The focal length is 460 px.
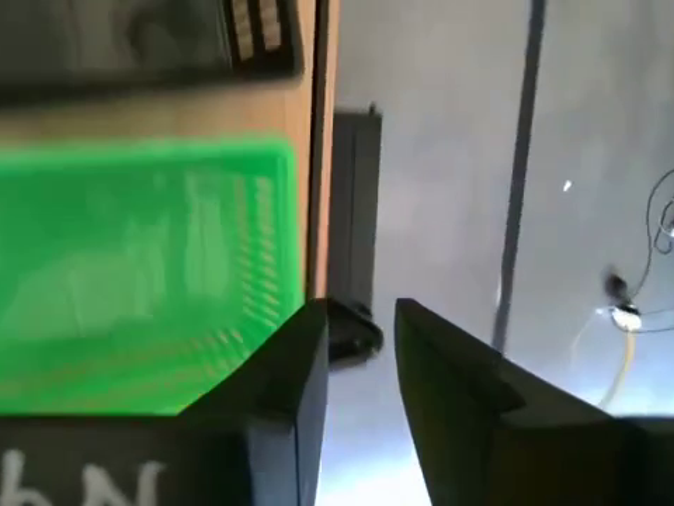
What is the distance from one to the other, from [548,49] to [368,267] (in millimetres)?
1134

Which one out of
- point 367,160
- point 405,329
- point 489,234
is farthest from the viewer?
point 489,234

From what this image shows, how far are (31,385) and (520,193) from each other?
156.9 centimetres

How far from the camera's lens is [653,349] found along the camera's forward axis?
2.24m

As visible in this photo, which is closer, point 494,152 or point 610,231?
point 494,152

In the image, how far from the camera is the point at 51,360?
20.8 cm

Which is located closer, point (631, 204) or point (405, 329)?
point (405, 329)

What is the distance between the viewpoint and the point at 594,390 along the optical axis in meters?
2.07

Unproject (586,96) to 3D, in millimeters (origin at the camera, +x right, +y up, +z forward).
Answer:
(859, 542, 1615)

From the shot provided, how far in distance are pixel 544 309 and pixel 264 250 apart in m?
1.76

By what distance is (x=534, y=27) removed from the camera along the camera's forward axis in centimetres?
142.5

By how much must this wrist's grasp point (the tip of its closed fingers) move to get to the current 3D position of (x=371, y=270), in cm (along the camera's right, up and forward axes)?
(5.4, -1.2, 69.2)

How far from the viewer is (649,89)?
1785 mm

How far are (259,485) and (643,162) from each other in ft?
7.32

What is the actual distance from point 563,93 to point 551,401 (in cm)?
174.7

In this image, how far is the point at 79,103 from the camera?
0.17m

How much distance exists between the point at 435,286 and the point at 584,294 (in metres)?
0.79

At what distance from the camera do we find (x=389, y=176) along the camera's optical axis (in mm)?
1277

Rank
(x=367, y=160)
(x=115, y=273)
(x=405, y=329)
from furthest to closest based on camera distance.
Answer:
(x=367, y=160)
(x=115, y=273)
(x=405, y=329)

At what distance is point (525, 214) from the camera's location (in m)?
1.59

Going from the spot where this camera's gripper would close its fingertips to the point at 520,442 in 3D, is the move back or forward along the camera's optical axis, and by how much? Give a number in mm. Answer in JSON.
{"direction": "back", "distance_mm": 54}

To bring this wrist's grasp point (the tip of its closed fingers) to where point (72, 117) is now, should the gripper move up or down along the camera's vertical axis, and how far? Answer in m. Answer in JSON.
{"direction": "up", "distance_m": 0.074}

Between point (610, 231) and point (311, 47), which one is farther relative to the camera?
point (610, 231)

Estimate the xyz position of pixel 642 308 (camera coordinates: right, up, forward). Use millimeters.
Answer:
(1367, -249, 2110)

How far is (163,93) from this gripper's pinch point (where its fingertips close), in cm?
14.1

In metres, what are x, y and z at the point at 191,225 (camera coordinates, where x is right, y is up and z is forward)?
(-0.073, 0.014, 0.226)

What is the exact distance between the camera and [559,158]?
1616mm
